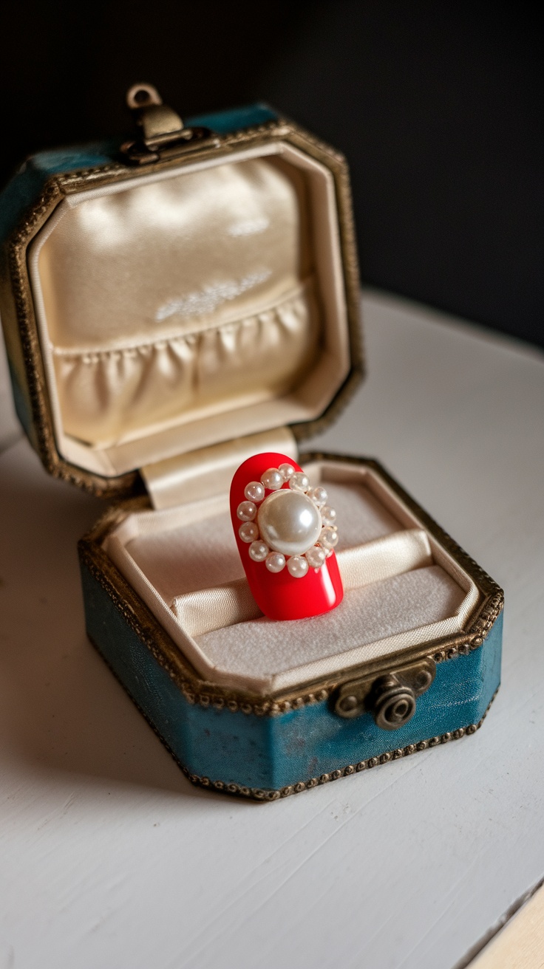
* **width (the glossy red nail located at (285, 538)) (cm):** 1.3
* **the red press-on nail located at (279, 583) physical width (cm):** 1.2
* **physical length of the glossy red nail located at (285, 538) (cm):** 2.3
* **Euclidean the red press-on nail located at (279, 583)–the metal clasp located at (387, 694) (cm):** 2.3
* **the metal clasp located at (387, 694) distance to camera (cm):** 22.0
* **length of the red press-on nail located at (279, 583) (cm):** 2.3
